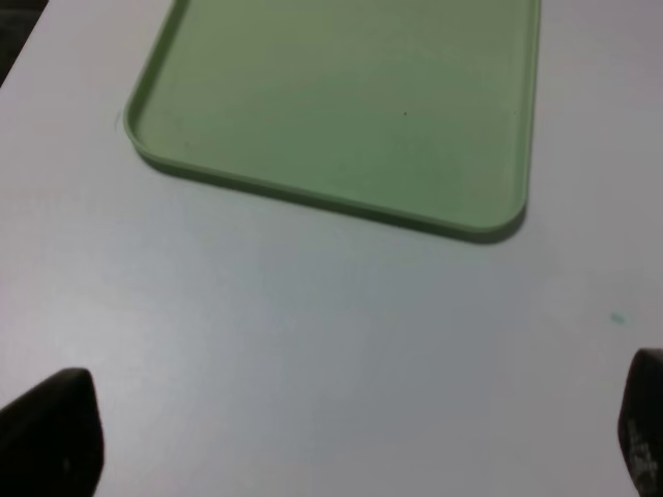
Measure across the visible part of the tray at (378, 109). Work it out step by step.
Real span ≈ 28.1 cm
Edge pixels: (134, 93), (531, 120)
Span in pixels = √((531 − 134)² + (120 − 93)²) = 398 px
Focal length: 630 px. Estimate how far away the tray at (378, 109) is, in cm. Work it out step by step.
Distance from the camera = focal length × real span ÷ span in pixels = 630 × 28.1 ÷ 398 = 44.5 cm
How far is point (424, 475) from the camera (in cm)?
34.6
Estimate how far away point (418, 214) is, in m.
0.409
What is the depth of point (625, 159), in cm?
46.0
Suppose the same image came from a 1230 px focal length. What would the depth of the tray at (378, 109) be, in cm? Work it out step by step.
Distance from the camera = focal length × real span ÷ span in pixels = 1230 × 28.1 ÷ 398 = 86.8 cm
